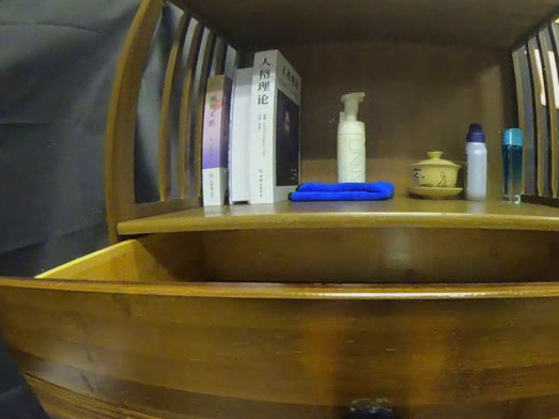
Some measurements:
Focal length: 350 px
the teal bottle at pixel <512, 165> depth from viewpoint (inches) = 18.6
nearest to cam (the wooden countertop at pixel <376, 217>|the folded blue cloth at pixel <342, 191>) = wooden countertop
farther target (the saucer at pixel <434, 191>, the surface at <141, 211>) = saucer at pixel <434, 191>
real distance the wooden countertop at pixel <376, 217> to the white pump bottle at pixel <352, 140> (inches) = 10.7
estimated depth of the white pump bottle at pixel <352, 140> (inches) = 20.7
